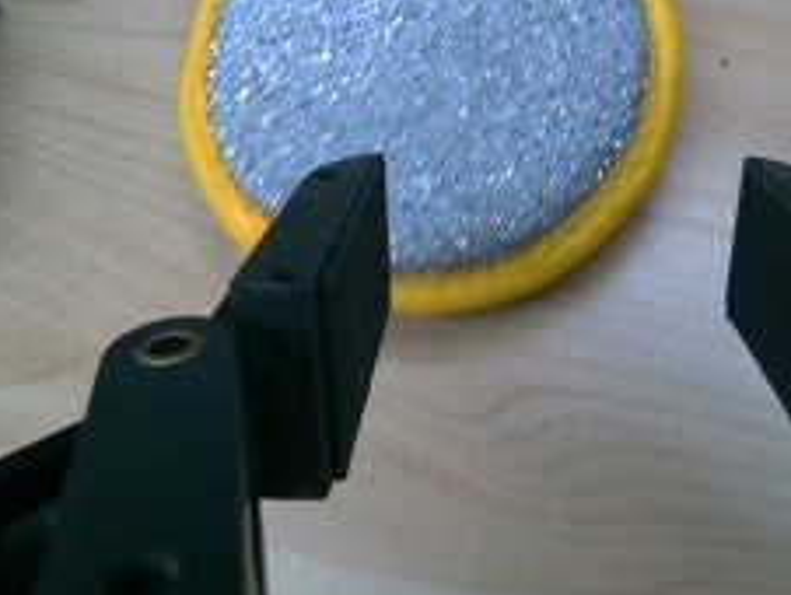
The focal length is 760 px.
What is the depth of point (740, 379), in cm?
15.8
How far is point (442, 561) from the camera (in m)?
0.152
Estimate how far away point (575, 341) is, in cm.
16.6
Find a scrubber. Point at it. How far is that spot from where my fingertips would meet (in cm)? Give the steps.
Where the fingertips would meet: at (559, 232), depth ≈ 11.2 cm
Scrubber: at (435, 75), depth ≈ 16.5 cm
Ahead = object depth - fingertip depth = 16.5 - 11.2 = 5.3 cm
Right of the fingertips ≈ -2.3 cm
Down from the fingertips ≈ -3.1 cm
Total distance = √(ahead² + right² + down²) = √(5.3² + (-2.3)² + (-3.1)²) = 6.6 cm
